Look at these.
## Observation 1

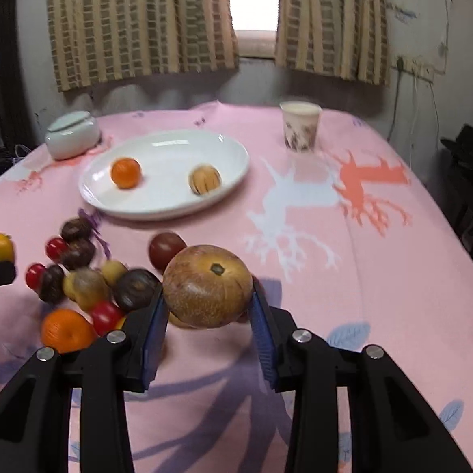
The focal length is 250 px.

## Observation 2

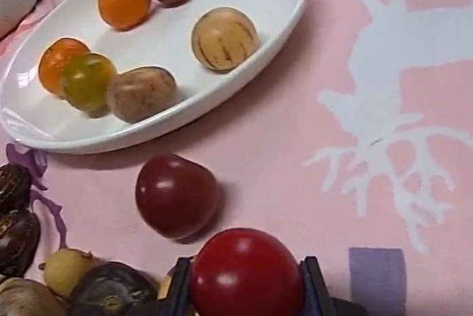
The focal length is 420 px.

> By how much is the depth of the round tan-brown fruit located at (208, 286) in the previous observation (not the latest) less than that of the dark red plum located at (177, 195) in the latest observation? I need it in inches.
3.4 inches.
